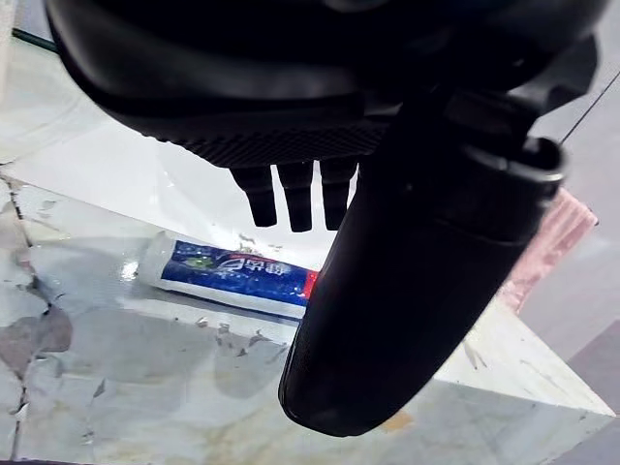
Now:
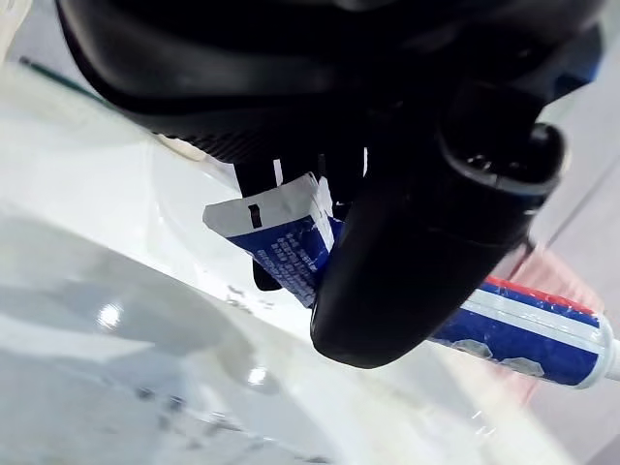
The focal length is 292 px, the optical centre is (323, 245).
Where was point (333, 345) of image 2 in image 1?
on the gripper
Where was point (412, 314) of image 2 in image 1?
on the gripper
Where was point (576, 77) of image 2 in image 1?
on the gripper
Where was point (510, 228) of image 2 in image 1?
on the gripper
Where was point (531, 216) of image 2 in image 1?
on the gripper
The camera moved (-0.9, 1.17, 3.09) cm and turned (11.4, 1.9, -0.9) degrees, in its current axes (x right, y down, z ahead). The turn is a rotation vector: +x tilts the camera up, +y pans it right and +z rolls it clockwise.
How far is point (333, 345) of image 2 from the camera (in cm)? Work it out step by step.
Same point in image 1: it moves with the camera, so can't triangulate
Depth by eye ≈ 7.6 cm
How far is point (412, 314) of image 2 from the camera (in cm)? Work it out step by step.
Same point in image 1: it moves with the camera, so can't triangulate
Depth by eye ≈ 6.1 cm
